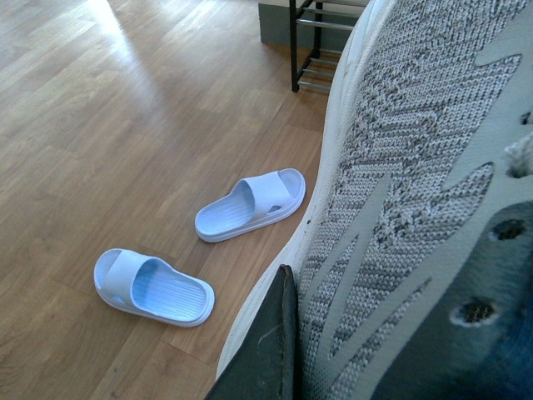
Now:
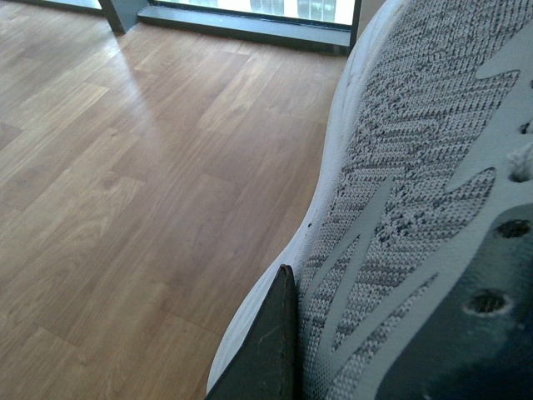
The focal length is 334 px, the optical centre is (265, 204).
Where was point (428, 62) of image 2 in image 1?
moved
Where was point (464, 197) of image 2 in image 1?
on the gripper
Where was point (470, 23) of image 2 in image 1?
moved
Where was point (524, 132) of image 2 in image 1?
on the gripper
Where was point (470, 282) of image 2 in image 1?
on the gripper
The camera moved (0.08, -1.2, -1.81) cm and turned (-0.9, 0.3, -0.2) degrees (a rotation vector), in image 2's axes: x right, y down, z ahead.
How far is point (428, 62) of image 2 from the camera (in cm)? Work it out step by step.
Match in image 1: it moved, so can't triangulate
Estimated depth ~ 9.8 cm
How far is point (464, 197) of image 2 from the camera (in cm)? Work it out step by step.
Match in image 1: it moves with the camera, so can't triangulate
Estimated depth ~ 6.4 cm
